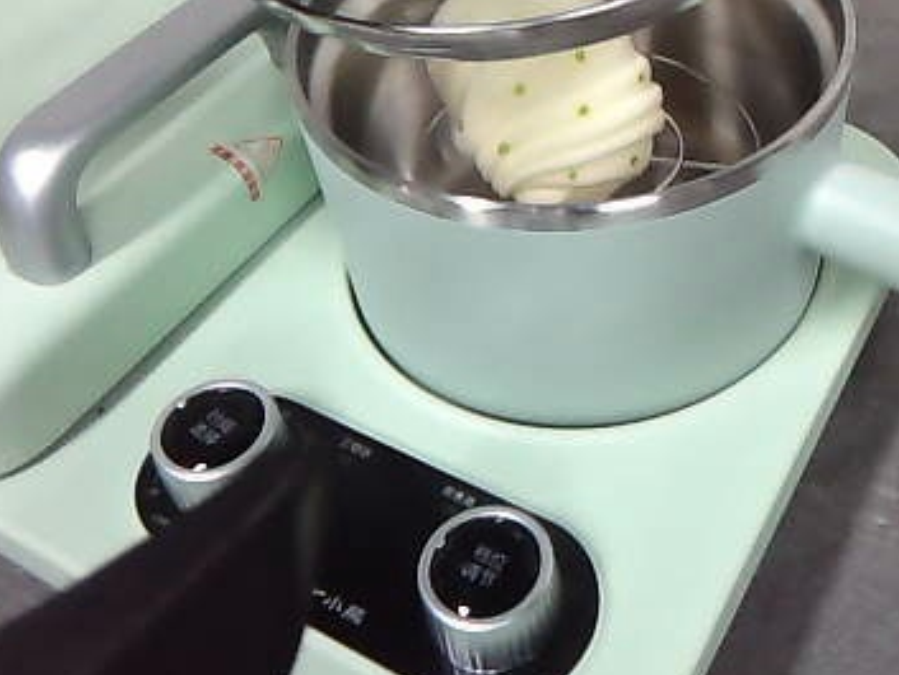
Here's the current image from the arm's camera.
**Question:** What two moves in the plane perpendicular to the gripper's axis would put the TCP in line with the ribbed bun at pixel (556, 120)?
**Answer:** Left by 0.6 inches; down by 0.9 inches.

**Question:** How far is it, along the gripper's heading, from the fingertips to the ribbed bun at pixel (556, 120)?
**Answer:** 7.9 inches.

